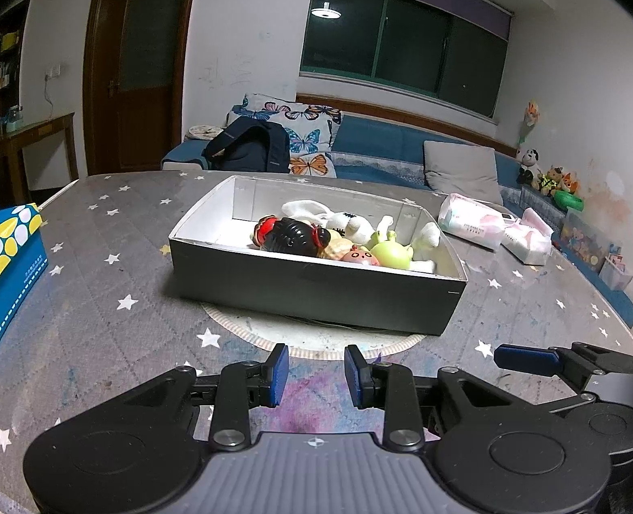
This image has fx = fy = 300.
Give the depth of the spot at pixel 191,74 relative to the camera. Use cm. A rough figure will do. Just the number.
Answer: 164
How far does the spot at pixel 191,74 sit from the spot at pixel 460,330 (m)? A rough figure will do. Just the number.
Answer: 2.14
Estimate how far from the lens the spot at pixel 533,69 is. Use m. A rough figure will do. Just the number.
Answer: 1.83
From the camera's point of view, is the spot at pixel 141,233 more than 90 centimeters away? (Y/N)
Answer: N
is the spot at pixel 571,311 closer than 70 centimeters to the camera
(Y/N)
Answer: Y
